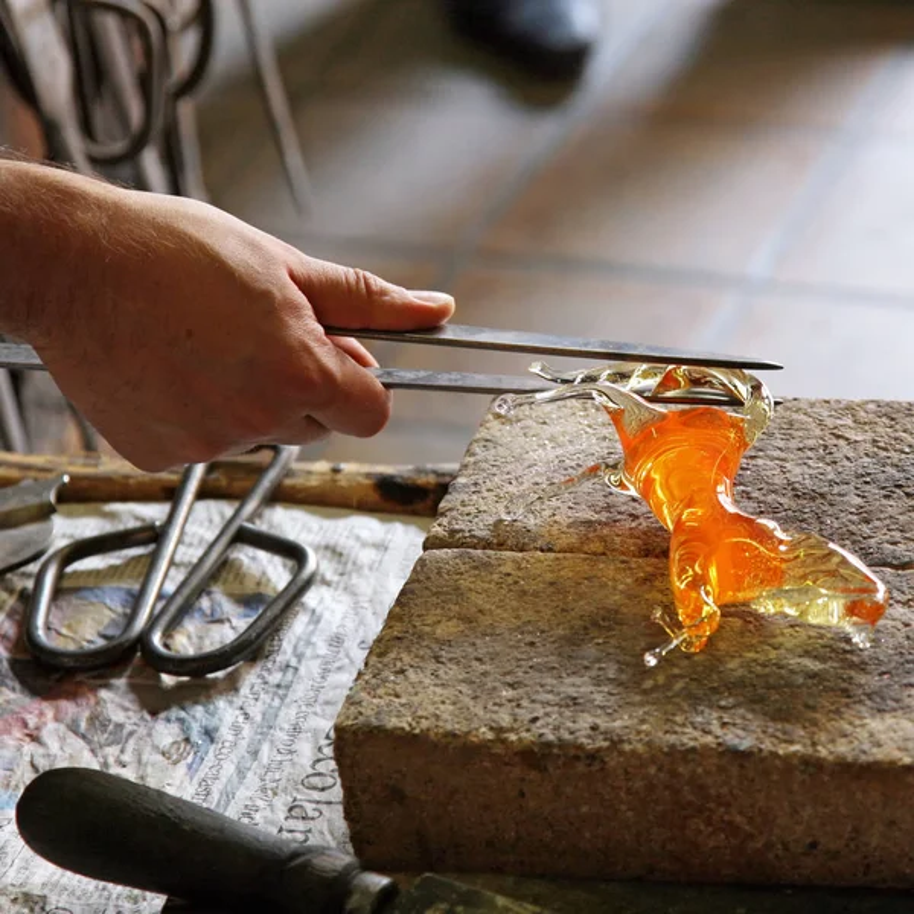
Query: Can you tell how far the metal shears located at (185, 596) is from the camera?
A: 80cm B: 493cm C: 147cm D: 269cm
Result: A
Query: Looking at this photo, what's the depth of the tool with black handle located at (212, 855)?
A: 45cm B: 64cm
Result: B
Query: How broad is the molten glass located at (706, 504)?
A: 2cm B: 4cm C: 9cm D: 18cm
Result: C
